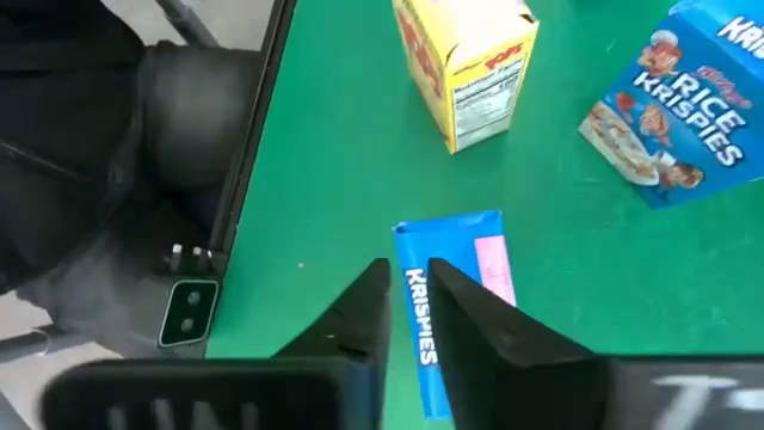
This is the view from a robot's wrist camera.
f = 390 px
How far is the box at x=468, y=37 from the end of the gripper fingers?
101 millimetres
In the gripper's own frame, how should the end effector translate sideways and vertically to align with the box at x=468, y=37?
24 millimetres right; 67 millimetres up
